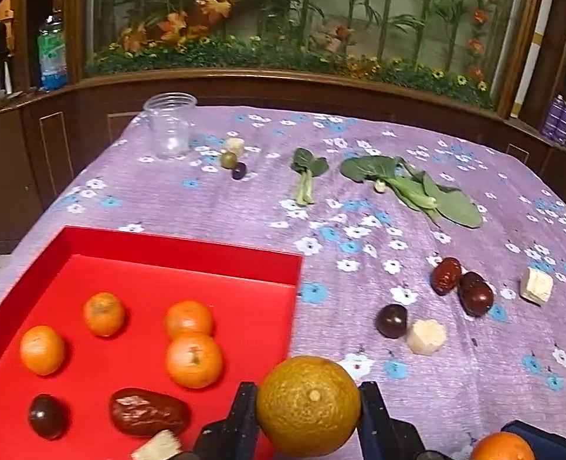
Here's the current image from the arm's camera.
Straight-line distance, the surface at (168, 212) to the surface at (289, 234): 14.1 cm.
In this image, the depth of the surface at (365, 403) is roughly 9.7 cm.
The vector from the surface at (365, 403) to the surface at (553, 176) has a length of 176.0 cm.
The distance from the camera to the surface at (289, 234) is 37.4 cm.
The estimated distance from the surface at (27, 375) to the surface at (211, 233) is 22.3 cm.
